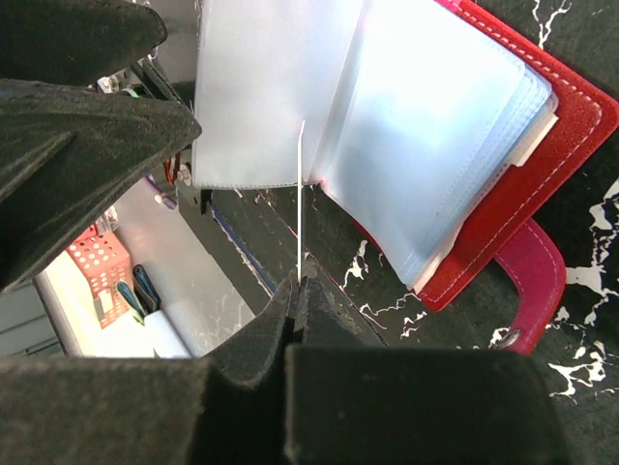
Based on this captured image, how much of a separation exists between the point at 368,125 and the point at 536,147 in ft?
0.213

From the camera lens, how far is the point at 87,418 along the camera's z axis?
30 mm

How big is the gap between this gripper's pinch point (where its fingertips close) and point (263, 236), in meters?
0.156

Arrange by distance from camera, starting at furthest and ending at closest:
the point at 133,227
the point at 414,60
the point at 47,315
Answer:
1. the point at 47,315
2. the point at 133,227
3. the point at 414,60

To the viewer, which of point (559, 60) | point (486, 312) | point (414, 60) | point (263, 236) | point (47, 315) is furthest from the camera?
point (47, 315)

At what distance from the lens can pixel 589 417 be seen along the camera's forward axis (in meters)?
0.142

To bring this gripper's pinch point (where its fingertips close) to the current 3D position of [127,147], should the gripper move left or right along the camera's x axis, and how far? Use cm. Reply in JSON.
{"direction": "left", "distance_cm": 5.2}

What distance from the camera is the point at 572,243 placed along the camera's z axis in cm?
12.7

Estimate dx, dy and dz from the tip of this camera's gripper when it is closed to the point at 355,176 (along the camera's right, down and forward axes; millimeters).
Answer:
(23, -43, 32)

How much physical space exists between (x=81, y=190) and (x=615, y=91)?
0.154 m

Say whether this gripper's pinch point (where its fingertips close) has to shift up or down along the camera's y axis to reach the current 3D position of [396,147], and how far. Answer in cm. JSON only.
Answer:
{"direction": "up", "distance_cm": 5.1}

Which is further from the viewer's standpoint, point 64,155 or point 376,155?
point 376,155

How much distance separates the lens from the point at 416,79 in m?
0.140

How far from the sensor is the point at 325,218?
228 millimetres

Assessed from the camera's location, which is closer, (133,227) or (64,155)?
(64,155)

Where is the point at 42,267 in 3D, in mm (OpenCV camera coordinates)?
(-83, 11, 132)

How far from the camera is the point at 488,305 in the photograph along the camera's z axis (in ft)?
0.526

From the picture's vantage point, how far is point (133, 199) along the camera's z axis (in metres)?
0.566

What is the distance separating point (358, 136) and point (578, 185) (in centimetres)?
8.3

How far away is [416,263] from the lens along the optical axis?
0.541 feet

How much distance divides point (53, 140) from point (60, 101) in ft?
0.041

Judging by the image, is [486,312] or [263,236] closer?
[486,312]

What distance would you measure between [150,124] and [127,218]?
560 mm

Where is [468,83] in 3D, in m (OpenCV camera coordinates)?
(0.048, -0.045, 0.126)

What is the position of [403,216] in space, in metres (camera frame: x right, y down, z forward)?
(0.037, -0.006, 0.163)

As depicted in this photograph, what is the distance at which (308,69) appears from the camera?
0.160 meters

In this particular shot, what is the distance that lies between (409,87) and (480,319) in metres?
0.094
